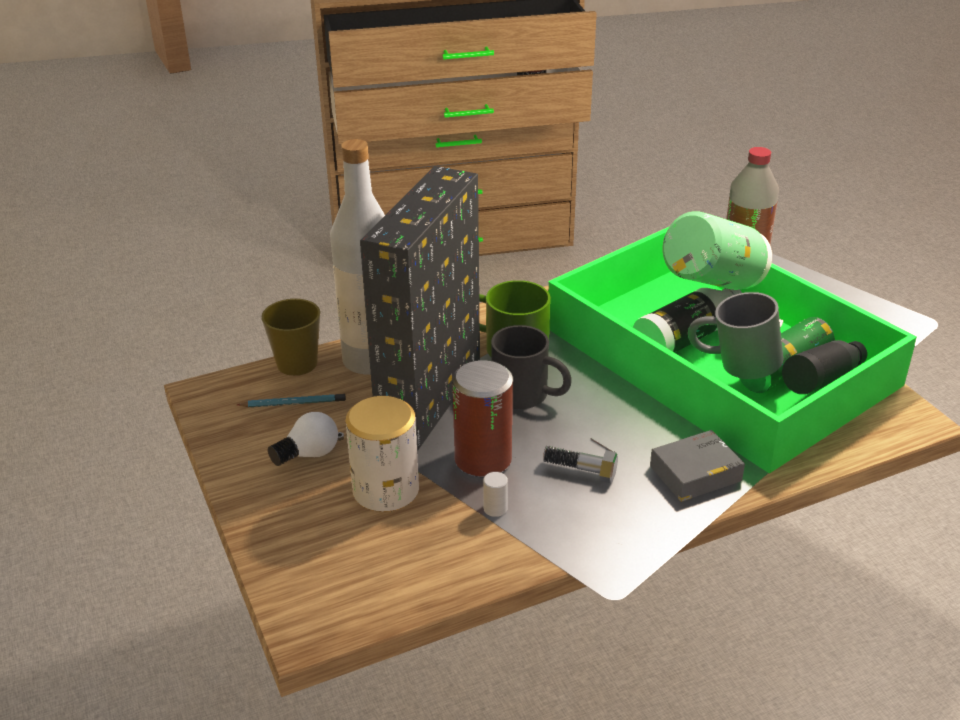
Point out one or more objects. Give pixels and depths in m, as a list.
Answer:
- pencil (293, 400): 1.395 m
- box (424, 293): 1.236 m

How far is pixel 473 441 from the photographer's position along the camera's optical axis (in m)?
1.25

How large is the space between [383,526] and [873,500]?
1288mm

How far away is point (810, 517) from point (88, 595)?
132.8 centimetres

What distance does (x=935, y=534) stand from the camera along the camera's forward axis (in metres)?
2.10

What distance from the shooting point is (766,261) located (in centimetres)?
146.9

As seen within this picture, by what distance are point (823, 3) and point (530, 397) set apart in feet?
12.11

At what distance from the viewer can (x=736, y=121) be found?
3.60 metres

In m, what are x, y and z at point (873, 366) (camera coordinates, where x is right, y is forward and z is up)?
(0.463, 1.334, -0.008)

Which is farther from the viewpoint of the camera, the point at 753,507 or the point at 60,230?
the point at 60,230

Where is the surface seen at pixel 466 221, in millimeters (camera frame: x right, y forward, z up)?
(-16, 1308, 160)

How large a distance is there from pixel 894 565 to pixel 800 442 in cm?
87.4

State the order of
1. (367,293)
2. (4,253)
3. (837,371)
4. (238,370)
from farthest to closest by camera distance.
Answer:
(4,253) > (238,370) > (837,371) > (367,293)

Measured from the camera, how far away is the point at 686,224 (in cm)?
141.1

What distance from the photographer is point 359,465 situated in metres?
1.21

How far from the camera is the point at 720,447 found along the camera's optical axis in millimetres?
1284

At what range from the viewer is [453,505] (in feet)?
4.11

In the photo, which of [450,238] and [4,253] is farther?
[4,253]
